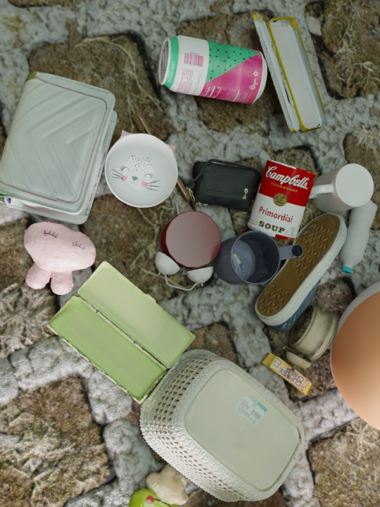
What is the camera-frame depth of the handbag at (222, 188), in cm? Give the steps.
Edges: (192, 175), (258, 187)
Real size across the view ≈ 11.2 cm
Size in pixels = √((258 − 192)² + (187 − 175)²) = 67 px
Focal length ≈ 650 px
Depth = focal length × real size / size in pixels = 650 × 11.2 / 67 = 108.7 cm
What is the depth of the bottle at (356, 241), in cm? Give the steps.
Edges: (368, 201), (348, 273)
Real size across the view ≈ 13.4 cm
Size in pixels = √((368 − 348)² + (273 − 201)²) = 75 px
Depth = focal length × real size / size in pixels = 650 × 13.4 / 75 = 116.1 cm
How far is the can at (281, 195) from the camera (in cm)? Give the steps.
Edges: (293, 166), (271, 236)
Real size across the view ≈ 12.3 cm
Size in pixels = √((293 − 271)² + (236 − 166)²) = 73 px
Depth = focal length × real size / size in pixels = 650 × 12.3 / 73 = 109.5 cm
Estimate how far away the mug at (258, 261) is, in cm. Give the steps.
Edges: (216, 255), (300, 255)
Real size across the view ≈ 13.7 cm
Size in pixels = 300 − 216 = 84 px
Depth = focal length × real size / size in pixels = 650 × 13.7 / 84 = 106.0 cm
